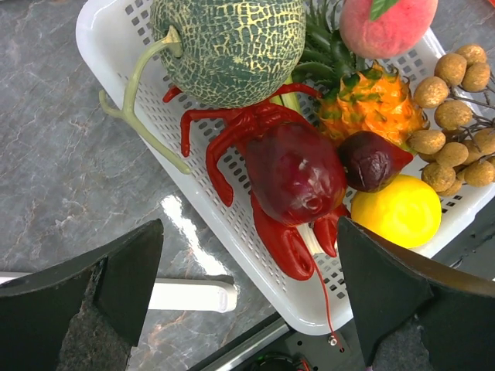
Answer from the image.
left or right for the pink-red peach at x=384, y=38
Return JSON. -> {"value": "right"}
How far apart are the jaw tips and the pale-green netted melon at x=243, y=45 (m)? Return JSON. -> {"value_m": 0.12}
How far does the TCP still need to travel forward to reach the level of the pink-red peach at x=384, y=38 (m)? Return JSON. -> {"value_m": 0.16}
